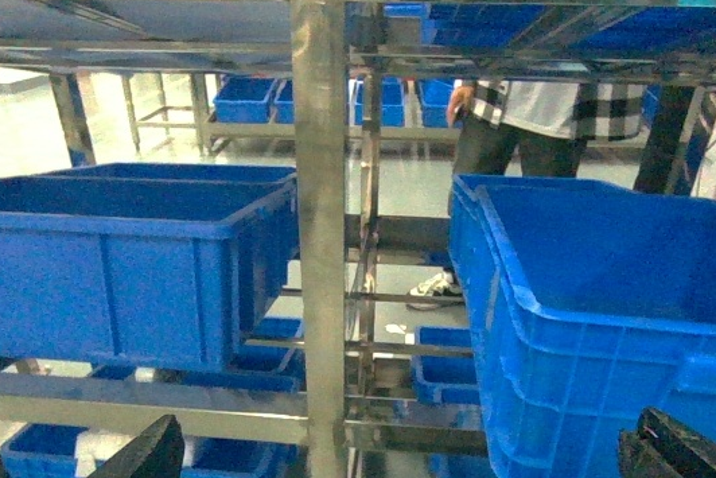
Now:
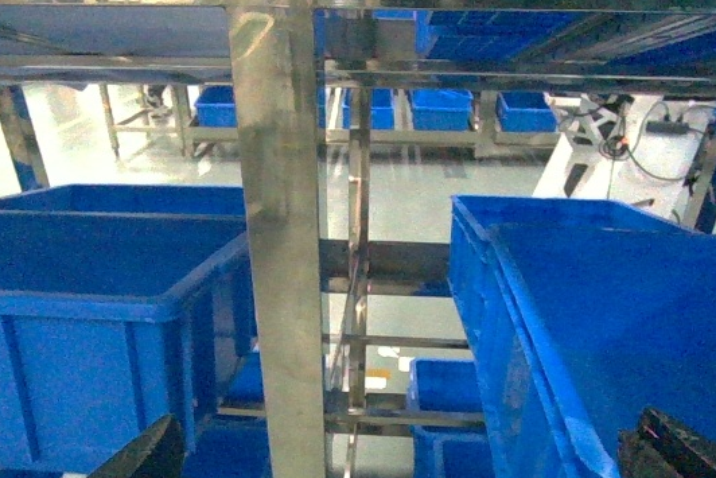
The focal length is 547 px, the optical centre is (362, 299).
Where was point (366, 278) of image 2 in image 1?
[376, 248]
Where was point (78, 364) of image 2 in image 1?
[155, 275]
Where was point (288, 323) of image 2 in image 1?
[322, 220]
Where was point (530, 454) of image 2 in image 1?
[497, 331]
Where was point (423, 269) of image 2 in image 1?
[426, 241]
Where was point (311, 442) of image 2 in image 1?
[335, 317]
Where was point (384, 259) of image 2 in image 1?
[392, 231]
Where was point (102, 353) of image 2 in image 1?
[174, 266]
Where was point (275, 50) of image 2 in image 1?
[320, 26]
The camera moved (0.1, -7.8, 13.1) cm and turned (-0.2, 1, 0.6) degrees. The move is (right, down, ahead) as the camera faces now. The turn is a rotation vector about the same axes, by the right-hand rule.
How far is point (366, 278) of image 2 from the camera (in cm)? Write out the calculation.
Match in image 1: (376, 248)
Lens distortion: small
With the camera's turn undone = (376, 248) rotated by (0.2, -1, -0.6) degrees = (366, 246)
Parallax in y = 246 − 278 = -32 px
Pixels from centre = 246 − 299 = -53 px
Depth = (focal length × move down − pixels from centre × move ahead) / parallax = (547 × (-7.8) − (-53) × 13.1) / (-32) = (-4266.6 − (-694.3)) / (-32) = -3572.3 / (-32) = 111.6 cm
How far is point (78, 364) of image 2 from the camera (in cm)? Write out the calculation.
Match in image 1: (155, 275)
Lens distortion: small
With the camera's turn undone = (155, 275) rotated by (0.2, -1, -0.6) degrees = (144, 275)
Parallax in y = 275 − 364 = -89 px
Pixels from centre = 275 − 299 = -24 px
Depth = (focal length × move down − pixels from centre × move ahead) / parallax = (547 × (-7.8) − (-24) × 13.1) / (-89) = (-4266.6 − (-314.4)) / (-89) = -3952.2 / (-89) = 44.4 cm
